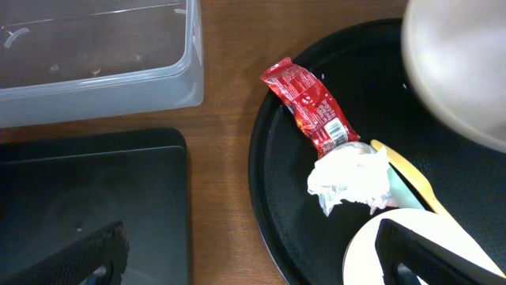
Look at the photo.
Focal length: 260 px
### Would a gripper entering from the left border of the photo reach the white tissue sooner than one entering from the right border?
No

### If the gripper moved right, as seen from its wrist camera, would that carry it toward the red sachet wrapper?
Yes

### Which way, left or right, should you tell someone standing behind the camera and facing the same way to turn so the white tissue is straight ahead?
Right

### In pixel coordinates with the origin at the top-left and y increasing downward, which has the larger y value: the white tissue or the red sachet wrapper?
The white tissue

